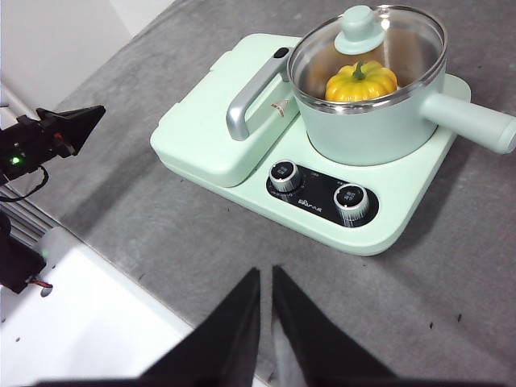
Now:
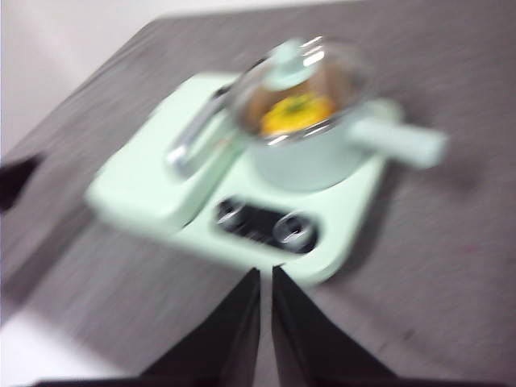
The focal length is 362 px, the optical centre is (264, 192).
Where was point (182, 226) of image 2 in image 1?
[236, 185]
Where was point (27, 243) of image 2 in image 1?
[87, 184]
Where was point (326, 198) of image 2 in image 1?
[384, 173]
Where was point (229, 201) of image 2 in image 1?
[284, 165]
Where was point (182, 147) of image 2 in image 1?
[240, 105]
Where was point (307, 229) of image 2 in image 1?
[361, 203]
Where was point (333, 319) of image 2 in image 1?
[377, 294]
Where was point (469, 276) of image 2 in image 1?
out of view
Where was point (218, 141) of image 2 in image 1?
[278, 103]
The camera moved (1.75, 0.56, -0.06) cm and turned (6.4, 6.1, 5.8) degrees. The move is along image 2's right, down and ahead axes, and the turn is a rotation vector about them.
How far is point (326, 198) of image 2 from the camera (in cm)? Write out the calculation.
Match in image 1: (384, 173)
Lens distortion: small
With the camera's turn undone = (384, 173) rotated by (-6.4, -6.1, -5.8) degrees = (342, 204)
Parallax in x = 342 - 326 = 16 px
Pixels from centre = 342 - 264 = 78 px
Depth = (focal length * move right - pixels from centre * move ahead) / parallax = (362 * 1.75 - 78 * (-0.06)) / 16 = (633.5 - (-4.68)) / 16 = 638.18 / 16 = 39.9 cm
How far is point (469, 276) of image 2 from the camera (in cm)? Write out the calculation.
Match in image 1: out of view, so can't triangulate
Estimated depth ~ 35.8 cm
